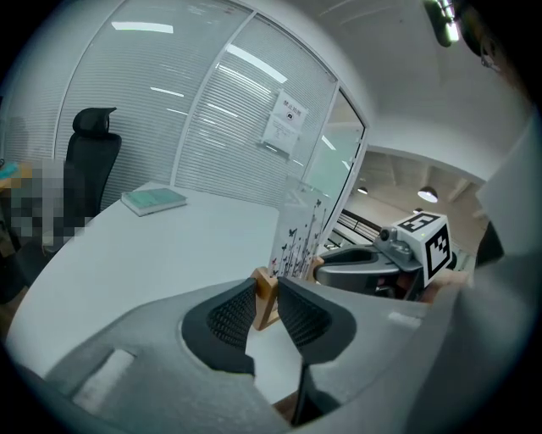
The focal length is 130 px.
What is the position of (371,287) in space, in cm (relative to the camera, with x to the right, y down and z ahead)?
(11.8, 8.4, 11.4)

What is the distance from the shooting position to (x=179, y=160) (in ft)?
2.31

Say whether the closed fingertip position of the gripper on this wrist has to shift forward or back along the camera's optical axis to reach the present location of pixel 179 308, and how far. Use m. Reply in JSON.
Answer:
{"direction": "back", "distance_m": 0.054}

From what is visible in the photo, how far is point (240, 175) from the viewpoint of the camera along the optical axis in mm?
967

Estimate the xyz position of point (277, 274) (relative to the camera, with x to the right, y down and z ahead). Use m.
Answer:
(0.007, 0.055, 0.114)

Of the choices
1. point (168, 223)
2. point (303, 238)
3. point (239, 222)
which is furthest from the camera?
point (239, 222)

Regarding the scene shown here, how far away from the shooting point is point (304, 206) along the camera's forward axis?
11.9cm

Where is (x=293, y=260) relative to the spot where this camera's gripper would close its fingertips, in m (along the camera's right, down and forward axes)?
(0.016, -0.008, 0.015)

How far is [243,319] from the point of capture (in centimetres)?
8.6

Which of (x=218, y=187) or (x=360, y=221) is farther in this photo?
(x=360, y=221)

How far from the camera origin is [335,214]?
191.1cm

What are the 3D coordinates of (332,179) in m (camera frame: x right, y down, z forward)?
(0.894, -0.530, 1.694)

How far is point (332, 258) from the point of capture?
0.18m

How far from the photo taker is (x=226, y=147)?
83.0cm

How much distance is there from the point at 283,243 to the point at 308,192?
54 mm

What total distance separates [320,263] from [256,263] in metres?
0.27

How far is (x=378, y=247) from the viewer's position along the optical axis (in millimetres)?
159

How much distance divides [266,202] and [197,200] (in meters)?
0.64

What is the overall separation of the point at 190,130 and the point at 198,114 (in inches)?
5.06

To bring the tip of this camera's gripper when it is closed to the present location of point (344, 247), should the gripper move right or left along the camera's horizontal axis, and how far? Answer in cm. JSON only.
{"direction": "right", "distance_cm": 11.7}

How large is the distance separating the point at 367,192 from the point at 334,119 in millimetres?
4882

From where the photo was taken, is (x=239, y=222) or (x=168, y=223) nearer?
(x=168, y=223)

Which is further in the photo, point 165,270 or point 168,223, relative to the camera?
point 168,223

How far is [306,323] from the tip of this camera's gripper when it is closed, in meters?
0.05

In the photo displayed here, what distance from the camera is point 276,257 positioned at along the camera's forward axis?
112mm

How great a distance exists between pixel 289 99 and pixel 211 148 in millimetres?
787

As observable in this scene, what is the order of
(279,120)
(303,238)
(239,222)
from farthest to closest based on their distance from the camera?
(279,120) → (239,222) → (303,238)
